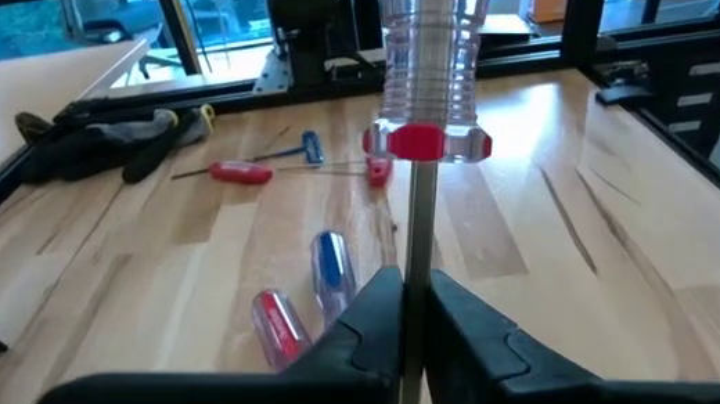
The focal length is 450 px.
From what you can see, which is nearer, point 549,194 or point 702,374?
point 702,374

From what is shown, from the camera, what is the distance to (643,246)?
34.1 cm

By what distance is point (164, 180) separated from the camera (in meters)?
0.512

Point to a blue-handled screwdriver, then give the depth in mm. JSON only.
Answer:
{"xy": [333, 264], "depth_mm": 335}

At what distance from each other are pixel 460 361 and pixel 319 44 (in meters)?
0.590

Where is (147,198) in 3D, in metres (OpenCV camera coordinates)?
(-0.232, -0.004, 0.485)

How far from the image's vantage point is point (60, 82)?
2.848 ft

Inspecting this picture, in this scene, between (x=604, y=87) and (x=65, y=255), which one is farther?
(x=604, y=87)

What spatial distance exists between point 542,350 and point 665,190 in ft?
1.328

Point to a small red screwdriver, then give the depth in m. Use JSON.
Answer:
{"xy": [243, 173], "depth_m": 0.483}

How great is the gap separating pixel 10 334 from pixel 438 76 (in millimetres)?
414

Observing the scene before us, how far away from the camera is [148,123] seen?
0.585m

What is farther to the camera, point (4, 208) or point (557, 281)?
point (4, 208)

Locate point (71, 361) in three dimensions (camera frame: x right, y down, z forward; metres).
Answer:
(-0.210, 0.116, 0.319)

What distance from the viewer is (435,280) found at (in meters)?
0.094

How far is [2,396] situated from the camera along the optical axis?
302 millimetres

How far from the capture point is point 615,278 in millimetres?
319

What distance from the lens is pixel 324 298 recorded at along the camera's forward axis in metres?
0.326

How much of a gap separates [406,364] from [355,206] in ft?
1.097
